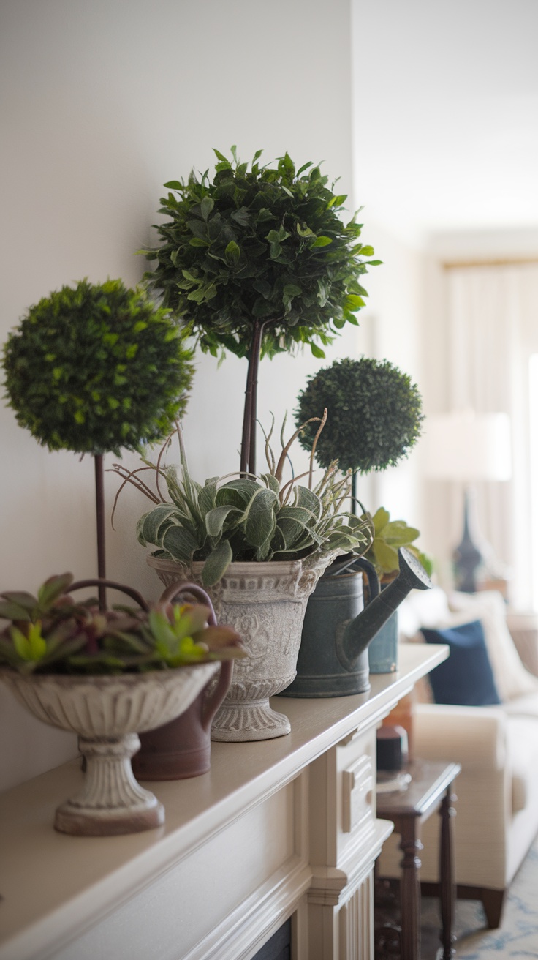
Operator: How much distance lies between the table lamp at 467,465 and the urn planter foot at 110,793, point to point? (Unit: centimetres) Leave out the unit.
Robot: 378
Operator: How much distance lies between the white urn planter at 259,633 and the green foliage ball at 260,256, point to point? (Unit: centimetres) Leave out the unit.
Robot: 42
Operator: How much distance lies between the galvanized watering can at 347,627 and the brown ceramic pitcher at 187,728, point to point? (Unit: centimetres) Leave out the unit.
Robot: 36
